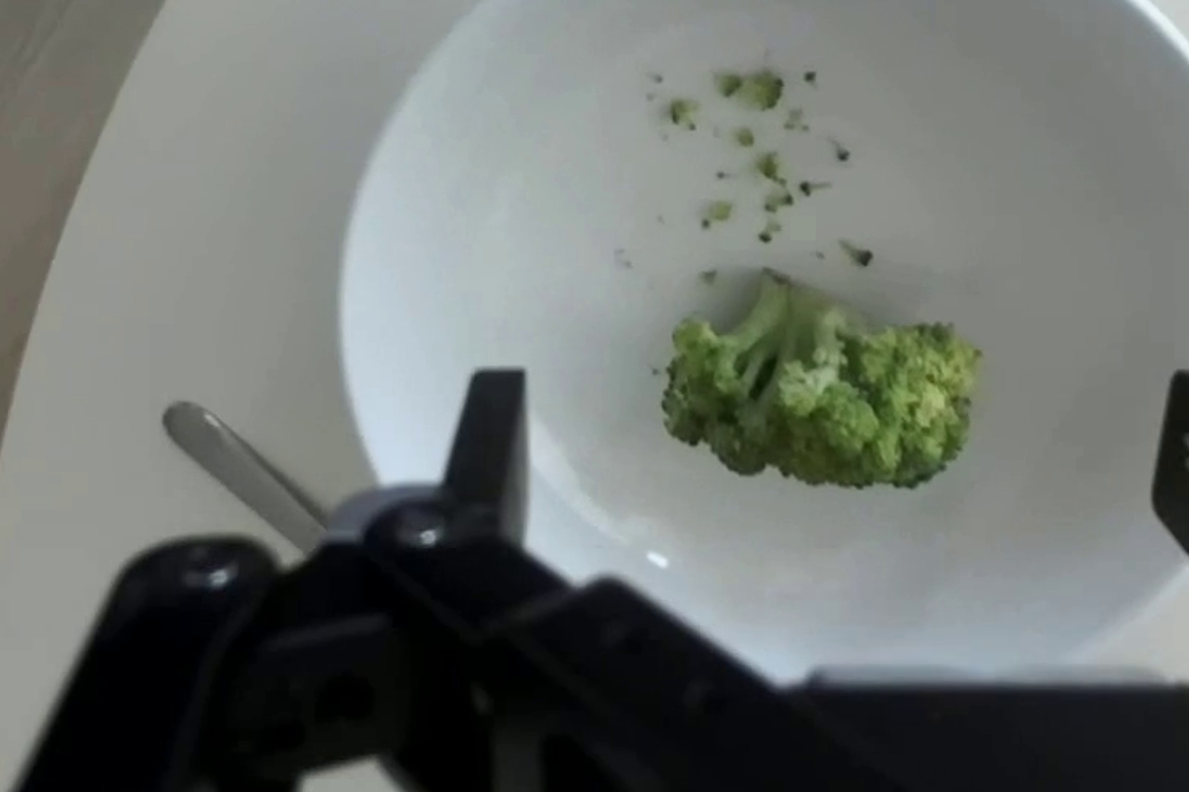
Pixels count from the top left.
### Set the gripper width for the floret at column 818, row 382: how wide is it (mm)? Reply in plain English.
It measures about 41 mm.

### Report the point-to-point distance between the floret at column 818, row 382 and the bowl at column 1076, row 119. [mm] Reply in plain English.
Roughly 76 mm in a straight line.

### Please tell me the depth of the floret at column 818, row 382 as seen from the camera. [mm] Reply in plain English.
260 mm, roughly.

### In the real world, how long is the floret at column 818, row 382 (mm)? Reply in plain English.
It's 70 mm long.

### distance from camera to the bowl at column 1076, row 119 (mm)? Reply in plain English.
Around 236 mm.

